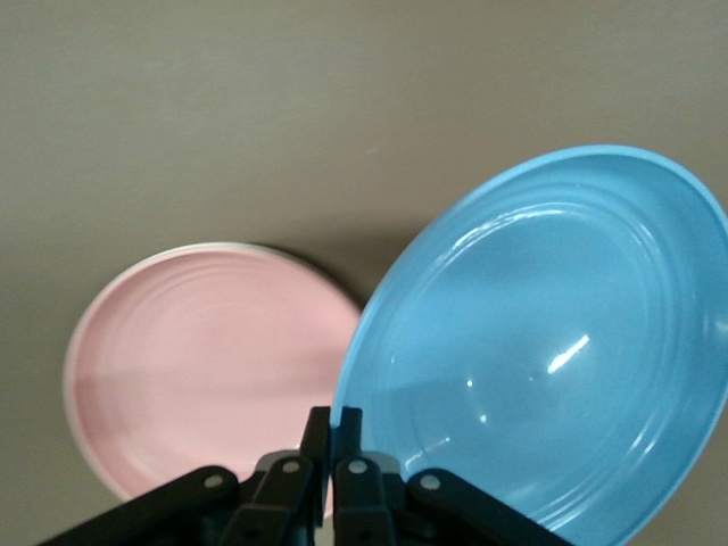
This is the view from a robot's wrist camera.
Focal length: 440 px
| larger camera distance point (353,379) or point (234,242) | Point (234,242). |
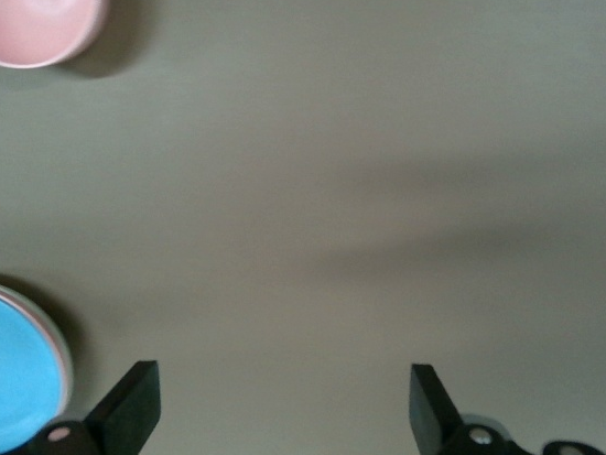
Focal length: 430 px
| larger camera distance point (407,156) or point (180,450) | Point (180,450). |
